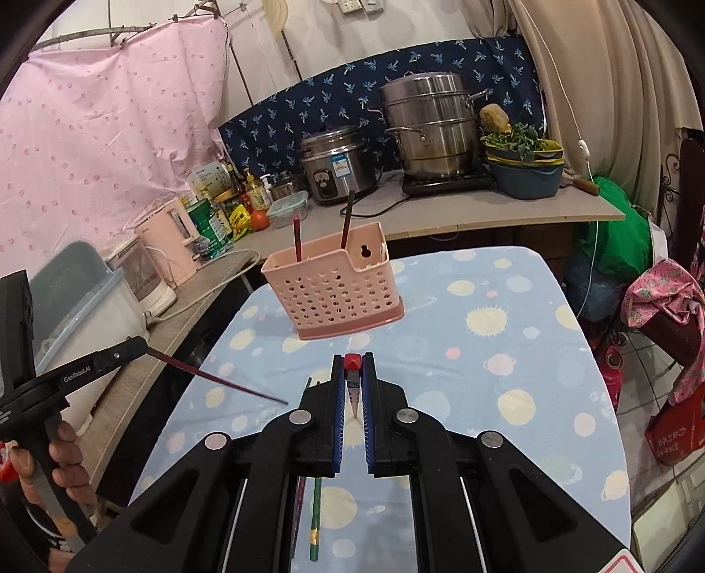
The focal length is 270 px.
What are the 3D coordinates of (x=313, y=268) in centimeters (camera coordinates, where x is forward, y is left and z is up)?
(37.6, 5.7, 3.8)

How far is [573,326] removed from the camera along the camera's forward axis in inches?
11.60

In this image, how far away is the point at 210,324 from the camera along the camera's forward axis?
0.72 metres

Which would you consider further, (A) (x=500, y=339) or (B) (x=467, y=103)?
(B) (x=467, y=103)

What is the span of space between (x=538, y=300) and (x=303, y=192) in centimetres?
85.3

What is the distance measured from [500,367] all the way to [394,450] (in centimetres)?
28.8

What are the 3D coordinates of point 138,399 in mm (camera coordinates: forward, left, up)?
(364, 403, -193)

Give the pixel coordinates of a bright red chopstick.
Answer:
(353,384)

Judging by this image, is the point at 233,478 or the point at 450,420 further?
the point at 450,420

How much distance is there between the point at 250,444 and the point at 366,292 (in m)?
0.34

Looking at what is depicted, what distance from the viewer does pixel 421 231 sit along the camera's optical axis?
0.60m

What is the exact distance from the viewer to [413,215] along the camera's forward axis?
0.67 m

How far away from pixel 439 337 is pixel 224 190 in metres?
1.20

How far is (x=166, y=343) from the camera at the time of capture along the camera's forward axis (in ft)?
1.55

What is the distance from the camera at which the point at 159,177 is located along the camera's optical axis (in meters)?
0.78

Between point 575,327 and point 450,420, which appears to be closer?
point 450,420

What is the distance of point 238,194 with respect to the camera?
1006 mm

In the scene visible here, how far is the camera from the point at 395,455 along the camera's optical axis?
0.07 metres
